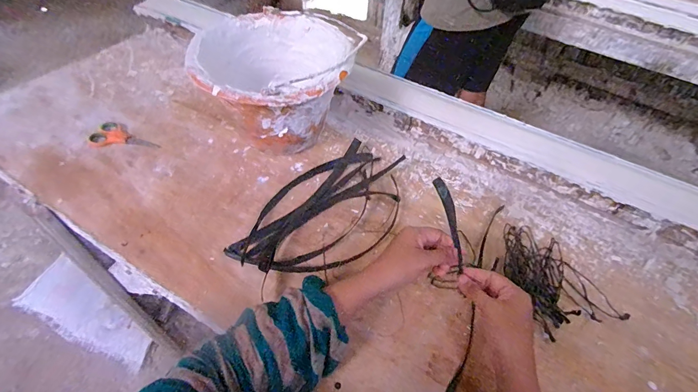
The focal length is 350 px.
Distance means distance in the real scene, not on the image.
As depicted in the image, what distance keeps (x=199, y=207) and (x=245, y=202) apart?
0.226ft

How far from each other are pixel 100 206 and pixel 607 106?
250.0 centimetres

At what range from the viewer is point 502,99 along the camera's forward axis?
227.5 centimetres

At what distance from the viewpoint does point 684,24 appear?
43.21 inches

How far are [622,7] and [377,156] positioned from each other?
1.108m

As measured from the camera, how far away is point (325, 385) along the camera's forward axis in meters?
0.416

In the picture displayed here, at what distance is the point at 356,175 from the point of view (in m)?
0.620

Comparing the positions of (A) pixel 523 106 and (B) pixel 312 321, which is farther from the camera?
(A) pixel 523 106

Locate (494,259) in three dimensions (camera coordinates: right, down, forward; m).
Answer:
(0.214, 0.093, 0.521)

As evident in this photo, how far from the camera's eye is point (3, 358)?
1111 mm

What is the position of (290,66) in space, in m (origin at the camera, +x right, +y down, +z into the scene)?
(-0.109, -0.242, 0.662)

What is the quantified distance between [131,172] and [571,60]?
7.979 ft

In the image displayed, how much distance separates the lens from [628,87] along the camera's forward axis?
2.020 meters

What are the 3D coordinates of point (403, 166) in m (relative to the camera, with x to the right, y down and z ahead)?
(0.100, -0.055, 0.647)

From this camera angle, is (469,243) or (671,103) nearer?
(469,243)

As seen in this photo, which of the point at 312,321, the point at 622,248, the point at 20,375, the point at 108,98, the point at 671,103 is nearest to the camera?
the point at 312,321

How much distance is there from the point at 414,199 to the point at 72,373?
126.1 cm

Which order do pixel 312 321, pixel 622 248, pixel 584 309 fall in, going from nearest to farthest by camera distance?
pixel 312 321 → pixel 584 309 → pixel 622 248

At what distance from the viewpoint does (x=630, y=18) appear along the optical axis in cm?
112.2

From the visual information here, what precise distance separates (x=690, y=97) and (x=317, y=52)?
231.7 centimetres

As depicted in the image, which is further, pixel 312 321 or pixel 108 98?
pixel 108 98

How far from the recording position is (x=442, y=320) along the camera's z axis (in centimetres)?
47.1

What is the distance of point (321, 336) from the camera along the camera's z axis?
1.267ft
